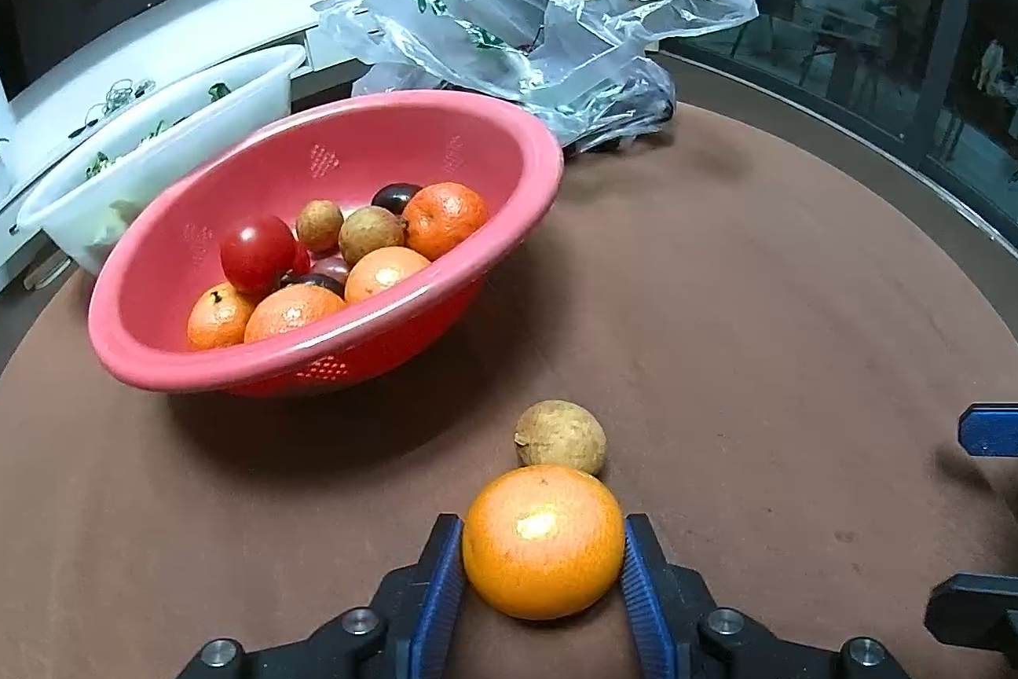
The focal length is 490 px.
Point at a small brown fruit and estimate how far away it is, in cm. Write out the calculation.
Position in the image: (561, 438)
Edge pixels: (515, 429), (607, 442)
Size in pixels = sqrt((607 - 515)^2 + (442 - 429)^2) = 93 px
Actual size ≈ 2.6 cm
Depth = focal length * actual size / size in pixels = 490 * 2.6 / 93 = 13.7 cm
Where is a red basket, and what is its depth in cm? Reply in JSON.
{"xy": [477, 138], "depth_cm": 19.4}
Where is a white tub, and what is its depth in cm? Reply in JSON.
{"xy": [187, 107], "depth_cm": 26.6}
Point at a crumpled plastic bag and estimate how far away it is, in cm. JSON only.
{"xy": [557, 5], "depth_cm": 19.6}
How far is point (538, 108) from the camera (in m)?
0.20
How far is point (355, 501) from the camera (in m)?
0.14
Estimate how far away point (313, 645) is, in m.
0.07
